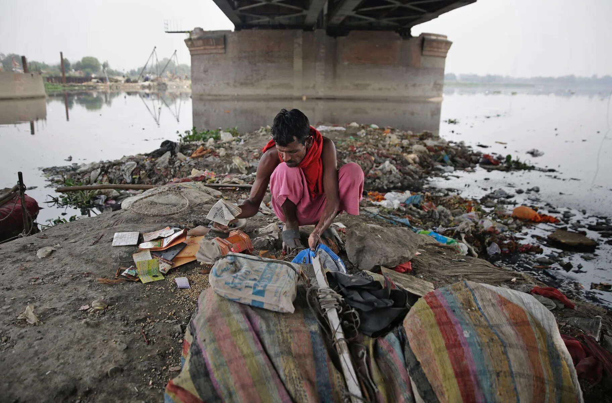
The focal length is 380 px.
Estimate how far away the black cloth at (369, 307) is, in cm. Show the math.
Endpoints: (334, 290), (405, 290)
Actual size ~ 24.8 cm
Size in the image = 405 - 334 = 71 px
Distance from the camera = focal length * actual size / size in the image = 380 * 24.8 / 71 = 132.7 cm
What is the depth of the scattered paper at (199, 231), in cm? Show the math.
Endpoints: (187, 231), (209, 230)
Actual size ~ 15.5 cm
Size in the image = sqrt((209 - 187)**2 + (231 - 230)**2) = 22 px
Distance from the camera = focal length * actual size / size in the image = 380 * 15.5 / 22 = 267.7 cm
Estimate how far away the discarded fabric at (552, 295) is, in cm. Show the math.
Endpoints: (531, 289), (574, 307)
Actual size ~ 26.6 cm
Size in the image = sqrt((574 - 531)**2 + (307 - 289)**2) = 47 px
Distance from the camera = focal length * actual size / size in the image = 380 * 26.6 / 47 = 215.1 cm
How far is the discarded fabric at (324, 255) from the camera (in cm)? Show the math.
Endpoints: (291, 260), (346, 272)
Actual size ~ 27.0 cm
Size in the image = sqrt((346 - 291)**2 + (272 - 260)**2) = 56 px
Distance from the camera = focal length * actual size / size in the image = 380 * 27.0 / 56 = 183.2 cm
